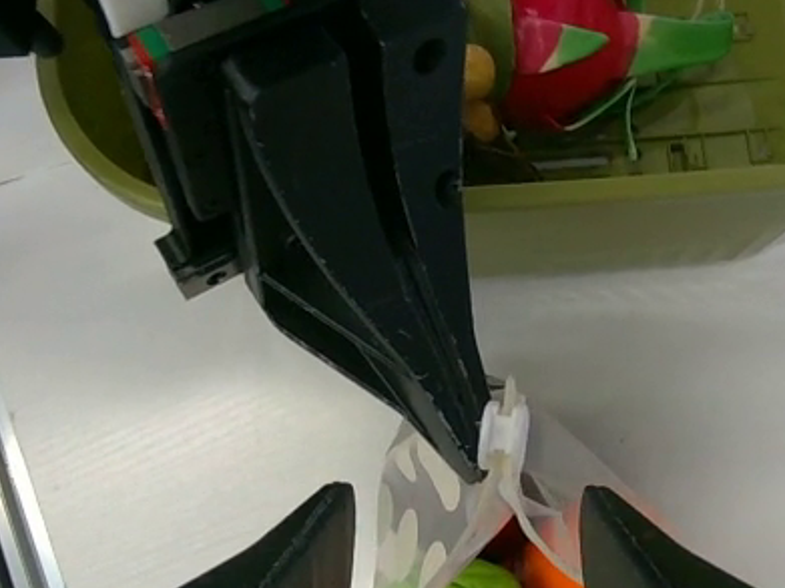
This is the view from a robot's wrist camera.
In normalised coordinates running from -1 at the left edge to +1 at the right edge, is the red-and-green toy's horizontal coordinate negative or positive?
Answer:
positive
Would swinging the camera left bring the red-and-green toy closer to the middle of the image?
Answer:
no
